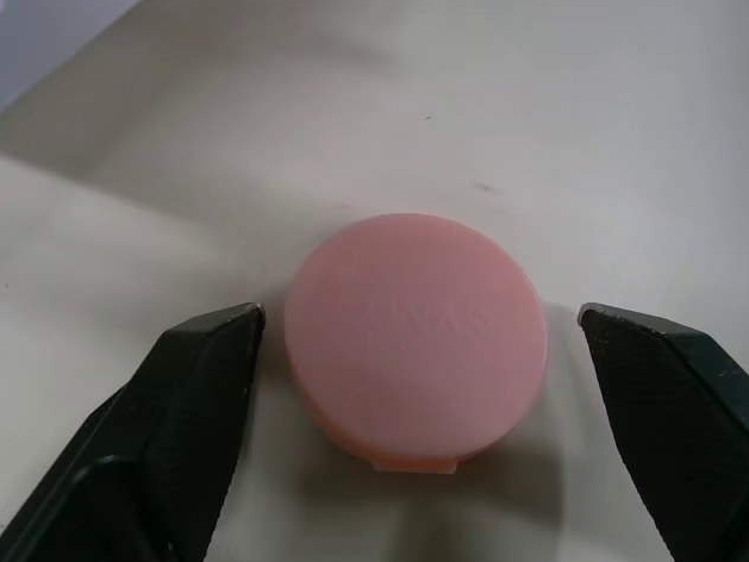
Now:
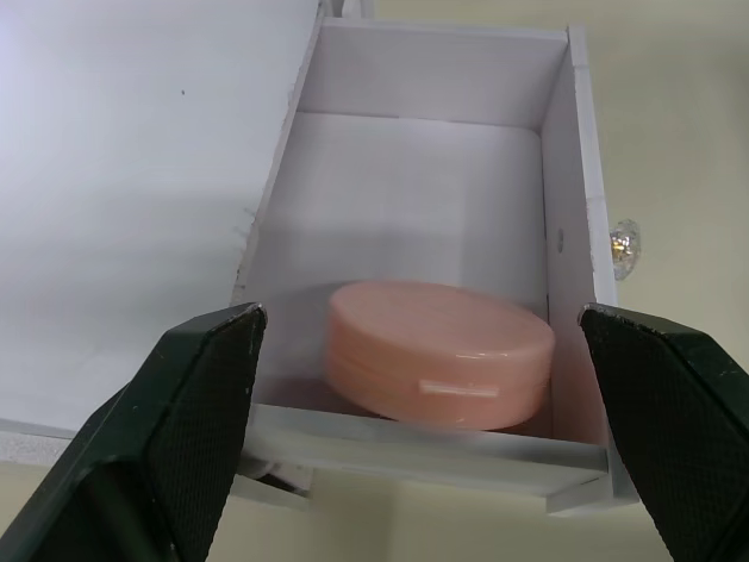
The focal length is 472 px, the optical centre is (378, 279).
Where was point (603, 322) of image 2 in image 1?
on the gripper
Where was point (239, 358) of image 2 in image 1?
on the gripper
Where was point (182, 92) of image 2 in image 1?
out of view
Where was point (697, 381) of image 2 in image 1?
on the gripper
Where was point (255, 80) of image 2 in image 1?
out of view
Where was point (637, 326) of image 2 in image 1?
on the gripper
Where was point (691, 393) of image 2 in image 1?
on the gripper
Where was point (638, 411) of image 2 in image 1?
on the gripper
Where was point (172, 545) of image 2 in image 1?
on the gripper
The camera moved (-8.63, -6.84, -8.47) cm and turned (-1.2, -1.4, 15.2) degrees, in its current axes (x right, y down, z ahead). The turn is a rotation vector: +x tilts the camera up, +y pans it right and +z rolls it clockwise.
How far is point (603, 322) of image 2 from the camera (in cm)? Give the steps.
In image 1: it moves with the camera, so can't triangulate
Depth ≈ 9.1 cm
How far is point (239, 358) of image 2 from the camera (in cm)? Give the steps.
In image 1: it moves with the camera, so can't triangulate
Depth ≈ 8.5 cm
